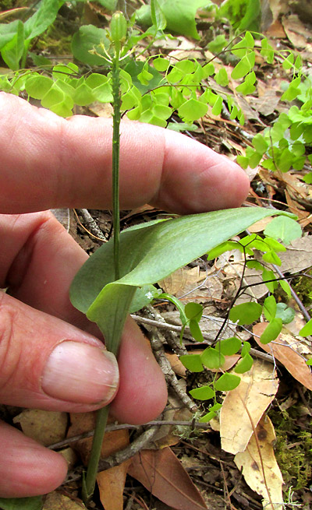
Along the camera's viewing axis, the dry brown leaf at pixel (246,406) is 20.2cm out.
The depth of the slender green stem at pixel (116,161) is 14.3cm.
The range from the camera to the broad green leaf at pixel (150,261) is 14.3cm.
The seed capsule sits 13.1cm from the camera.
